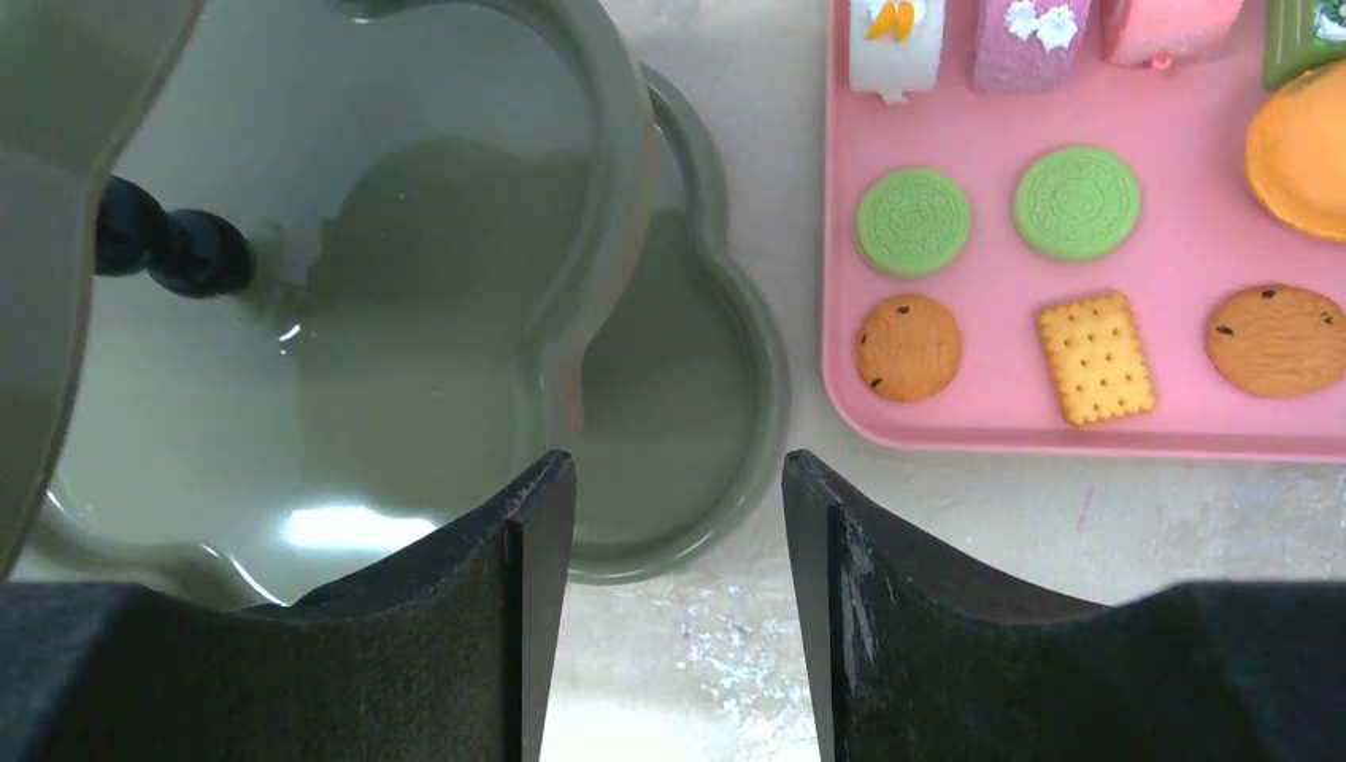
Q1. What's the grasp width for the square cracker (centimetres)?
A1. 3.3 cm.

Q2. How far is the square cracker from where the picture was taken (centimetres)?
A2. 26.0 cm.

